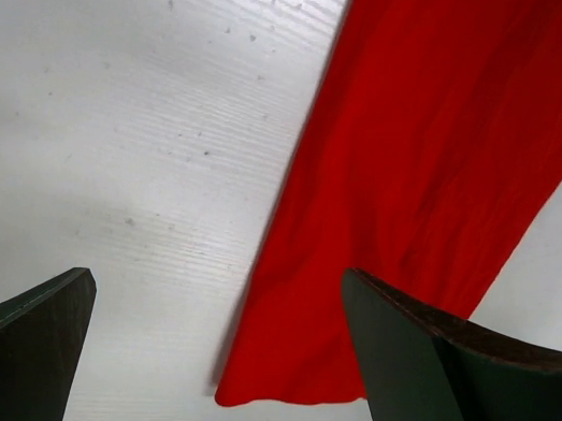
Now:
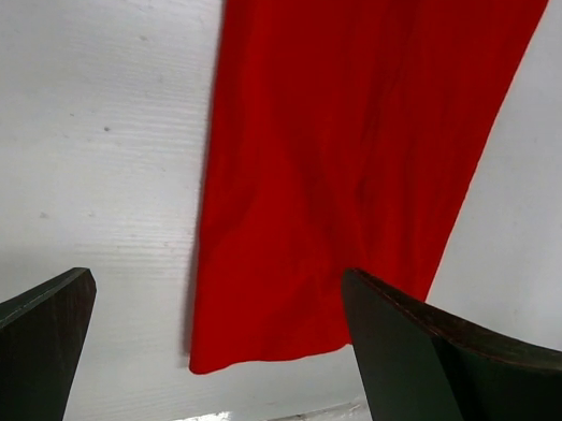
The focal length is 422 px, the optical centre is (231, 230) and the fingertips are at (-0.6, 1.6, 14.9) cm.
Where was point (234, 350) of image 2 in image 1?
[258, 388]
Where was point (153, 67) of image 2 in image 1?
[262, 104]
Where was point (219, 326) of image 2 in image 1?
[252, 362]
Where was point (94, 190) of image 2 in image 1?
[179, 206]
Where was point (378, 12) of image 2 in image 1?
[464, 94]
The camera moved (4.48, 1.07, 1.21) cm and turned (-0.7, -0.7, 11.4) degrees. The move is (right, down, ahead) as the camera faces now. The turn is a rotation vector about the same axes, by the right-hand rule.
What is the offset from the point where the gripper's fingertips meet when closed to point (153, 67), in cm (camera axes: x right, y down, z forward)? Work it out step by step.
Match in image 1: (262, 104)
Lens distortion: small
With the camera's turn undone = (262, 104) rotated by (0.7, 0.7, -11.4) degrees = (241, 94)
Disparity in x = 241 − 153 = 88 px
Pixels from centre = 241 − 231 = 10 px
Depth = (focal length × move right − pixels from centre × move ahead) ÷ disparity = (422 × 4.48 − 10 × 1.21) ÷ 88 = (1890.56 − 12.1) ÷ 88 = 1878.46 ÷ 88 = 21.3 cm
Right of the camera = (x − centre x) × depth ÷ focal length = (153 − 231) × 21.3 ÷ 422 = -3.9 cm
Down from the camera = (y − centre y) × depth ÷ focal length = (67 − 230) × 21.3 ÷ 422 = -8.2 cm
From the fingertips = (right, down, depth) − fingertips = (-3.9, -8.2, 21.3) − (-0.6, 1.6, 14.9) = (-3.3, -9.8, 6.4) cm
Would closing now pinch that exact spot? no
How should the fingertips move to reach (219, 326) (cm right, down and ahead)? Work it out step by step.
Match in image 1: (252, 362)
Lens distortion: small
With the camera's turn undone = (252, 362) rotated by (0.7, 0.7, -11.4) degrees = (282, 349)
Disparity in x = 282 − 219 = 63 px
Pixels from centre = 282 − 231 = 51 px
Depth = (focal length × move right − pixels from centre × move ahead) ÷ disparity = (422 × 4.48 − 51 × 1.21) ÷ 63 = (1890.56 − 61.71) ÷ 63 = 1828.85 ÷ 63 = 29.0 cm
Right of the camera = (x − centre x) × depth ÷ focal length = (219 − 231) × 29.0 ÷ 422 = -0.8 cm
Down from the camera = (y − centre y) × depth ÷ focal length = (326 − 230) × 29.0 ÷ 422 = 6.6 cm
From the fingertips = (right, down, depth) − fingertips = (-0.8, 6.6, 29.0) − (-0.6, 1.6, 14.9) = (-0.2, 5.0, 14.1) cm
Would closing now pinch that exact spot? no
